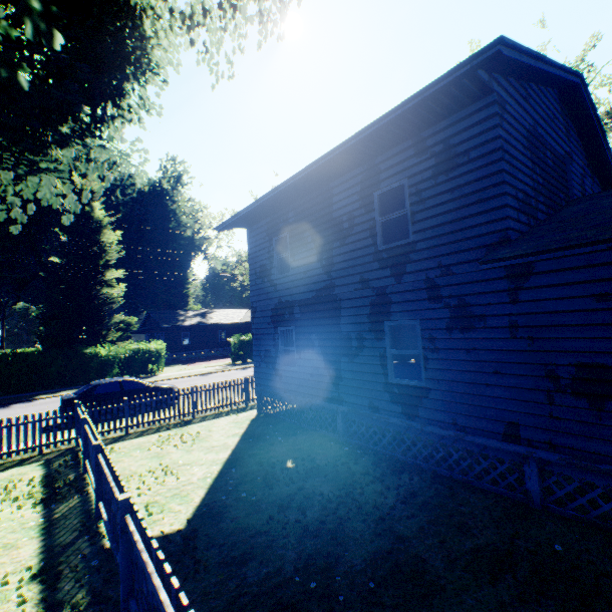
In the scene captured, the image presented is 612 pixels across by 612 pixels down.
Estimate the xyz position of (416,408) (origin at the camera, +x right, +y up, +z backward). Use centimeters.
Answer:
(268, -249, -786)

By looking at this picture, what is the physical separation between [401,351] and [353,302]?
2.04 meters

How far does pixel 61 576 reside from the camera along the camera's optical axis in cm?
494

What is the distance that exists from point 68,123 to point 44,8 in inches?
284

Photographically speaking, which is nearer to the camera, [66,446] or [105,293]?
[66,446]

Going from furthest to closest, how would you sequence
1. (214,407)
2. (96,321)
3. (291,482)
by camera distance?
(96,321), (214,407), (291,482)

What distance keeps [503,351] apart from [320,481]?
4861mm

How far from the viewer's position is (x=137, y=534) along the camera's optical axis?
382 cm

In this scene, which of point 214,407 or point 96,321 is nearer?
point 214,407

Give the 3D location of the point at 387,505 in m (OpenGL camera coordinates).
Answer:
(1.60, -3.90, -6.37)

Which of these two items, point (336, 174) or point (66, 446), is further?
point (66, 446)

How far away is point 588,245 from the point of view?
173 inches

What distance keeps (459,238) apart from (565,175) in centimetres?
540

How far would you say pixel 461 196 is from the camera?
6.94m

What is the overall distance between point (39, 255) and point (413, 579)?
179 ft

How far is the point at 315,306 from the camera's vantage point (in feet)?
35.1

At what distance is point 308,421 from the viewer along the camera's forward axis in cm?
1201

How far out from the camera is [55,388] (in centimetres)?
2371

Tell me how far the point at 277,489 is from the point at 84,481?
16.8 ft

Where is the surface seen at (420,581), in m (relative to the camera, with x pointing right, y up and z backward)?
(1.58, -3.80, -4.51)

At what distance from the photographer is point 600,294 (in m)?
5.26

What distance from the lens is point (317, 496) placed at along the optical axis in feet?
22.4

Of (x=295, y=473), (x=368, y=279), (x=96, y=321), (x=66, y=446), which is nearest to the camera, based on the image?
(x=295, y=473)
